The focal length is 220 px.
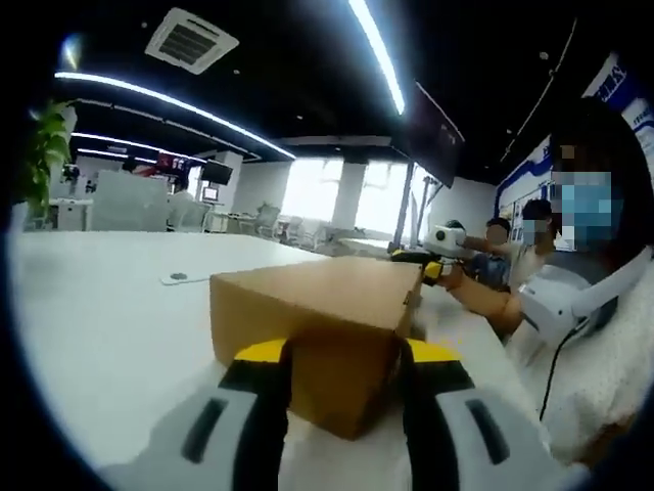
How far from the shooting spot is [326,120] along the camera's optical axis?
3.43 metres

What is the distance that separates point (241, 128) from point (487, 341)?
4.85 meters

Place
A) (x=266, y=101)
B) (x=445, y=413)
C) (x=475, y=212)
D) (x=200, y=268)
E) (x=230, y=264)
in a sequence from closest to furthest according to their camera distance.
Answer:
(x=445, y=413) → (x=200, y=268) → (x=230, y=264) → (x=266, y=101) → (x=475, y=212)

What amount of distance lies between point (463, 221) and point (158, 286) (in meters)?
4.73

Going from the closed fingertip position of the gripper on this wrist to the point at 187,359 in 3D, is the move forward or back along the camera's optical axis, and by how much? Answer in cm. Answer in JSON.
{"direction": "forward", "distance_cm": 3.0}

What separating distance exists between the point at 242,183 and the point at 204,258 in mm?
6031

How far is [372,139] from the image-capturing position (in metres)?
3.97

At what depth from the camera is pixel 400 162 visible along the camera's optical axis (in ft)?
14.72

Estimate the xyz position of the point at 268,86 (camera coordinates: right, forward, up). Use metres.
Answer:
(-1.086, 2.364, 2.391)

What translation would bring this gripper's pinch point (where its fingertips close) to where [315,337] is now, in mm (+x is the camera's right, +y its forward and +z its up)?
(-12, -12, 2)

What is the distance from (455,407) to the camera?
0.05 metres

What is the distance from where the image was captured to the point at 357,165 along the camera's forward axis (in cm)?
481.7

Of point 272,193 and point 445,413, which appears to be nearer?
point 445,413

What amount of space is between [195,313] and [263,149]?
5767 millimetres

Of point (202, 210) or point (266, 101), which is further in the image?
point (266, 101)

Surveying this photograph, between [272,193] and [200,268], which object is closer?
[200,268]

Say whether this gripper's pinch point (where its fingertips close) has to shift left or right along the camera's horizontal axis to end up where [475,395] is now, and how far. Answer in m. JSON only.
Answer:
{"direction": "right", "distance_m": 0.053}

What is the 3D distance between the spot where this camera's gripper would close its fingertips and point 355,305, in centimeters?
2.0

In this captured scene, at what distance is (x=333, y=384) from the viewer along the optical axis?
0.11 meters

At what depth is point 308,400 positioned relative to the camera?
12.3cm

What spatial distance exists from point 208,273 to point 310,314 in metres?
0.41

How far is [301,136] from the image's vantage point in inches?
170.02

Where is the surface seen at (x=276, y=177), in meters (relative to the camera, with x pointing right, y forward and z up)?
(-1.745, 5.333, 1.901)

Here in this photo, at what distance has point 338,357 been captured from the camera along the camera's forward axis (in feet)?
0.35

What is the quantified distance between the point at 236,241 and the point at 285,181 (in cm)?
476.5

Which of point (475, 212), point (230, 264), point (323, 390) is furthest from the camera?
point (475, 212)

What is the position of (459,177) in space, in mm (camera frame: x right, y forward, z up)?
(2564, 4013, 1557)
